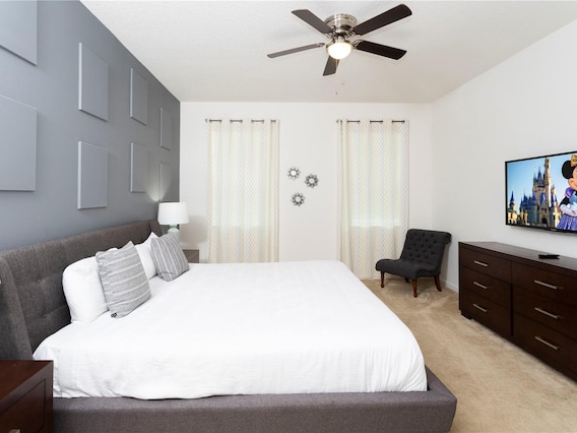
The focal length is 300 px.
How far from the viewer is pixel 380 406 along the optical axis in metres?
1.46

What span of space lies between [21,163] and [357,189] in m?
4.02

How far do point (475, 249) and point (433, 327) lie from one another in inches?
36.5

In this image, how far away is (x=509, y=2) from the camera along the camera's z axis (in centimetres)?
230

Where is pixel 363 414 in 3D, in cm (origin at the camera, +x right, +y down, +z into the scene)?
(36, 95, 146)

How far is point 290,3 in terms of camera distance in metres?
2.34

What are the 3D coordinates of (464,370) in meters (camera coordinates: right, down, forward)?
(1.34, 1.17, 2.27)

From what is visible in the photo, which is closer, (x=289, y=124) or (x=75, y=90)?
(x=75, y=90)

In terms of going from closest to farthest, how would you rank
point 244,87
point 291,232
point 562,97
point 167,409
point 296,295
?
point 167,409 < point 296,295 < point 562,97 < point 244,87 < point 291,232

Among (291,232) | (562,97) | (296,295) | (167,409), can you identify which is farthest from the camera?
(291,232)

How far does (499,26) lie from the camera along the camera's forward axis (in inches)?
103

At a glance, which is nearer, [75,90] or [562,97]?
[75,90]

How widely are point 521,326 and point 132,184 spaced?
12.5ft

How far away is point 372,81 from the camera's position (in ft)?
12.7

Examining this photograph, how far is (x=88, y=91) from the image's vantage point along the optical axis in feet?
7.67

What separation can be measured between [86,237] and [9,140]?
29.8 inches

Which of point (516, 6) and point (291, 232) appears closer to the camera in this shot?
point (516, 6)

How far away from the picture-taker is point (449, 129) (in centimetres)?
435

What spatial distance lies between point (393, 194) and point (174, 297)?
3757mm

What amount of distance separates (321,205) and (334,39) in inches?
109

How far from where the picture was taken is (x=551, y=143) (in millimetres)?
2743

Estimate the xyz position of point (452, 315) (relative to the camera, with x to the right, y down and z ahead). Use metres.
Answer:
(1.84, 1.11, 3.35)

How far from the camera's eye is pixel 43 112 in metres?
1.92
